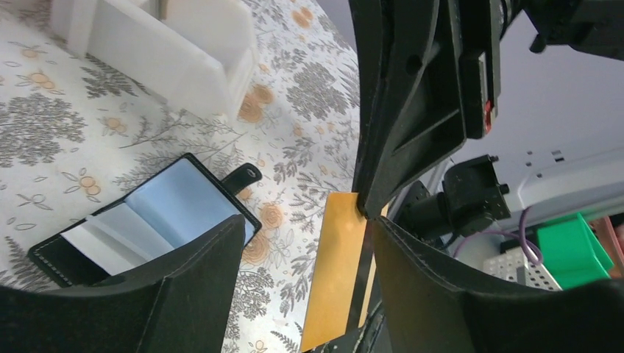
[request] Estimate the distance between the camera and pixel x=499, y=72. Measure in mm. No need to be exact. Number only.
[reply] 172
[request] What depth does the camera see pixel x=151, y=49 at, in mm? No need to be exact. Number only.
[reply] 274
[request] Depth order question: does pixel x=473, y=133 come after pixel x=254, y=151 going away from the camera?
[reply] Nope.
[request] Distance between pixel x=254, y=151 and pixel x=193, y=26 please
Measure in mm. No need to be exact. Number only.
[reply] 155
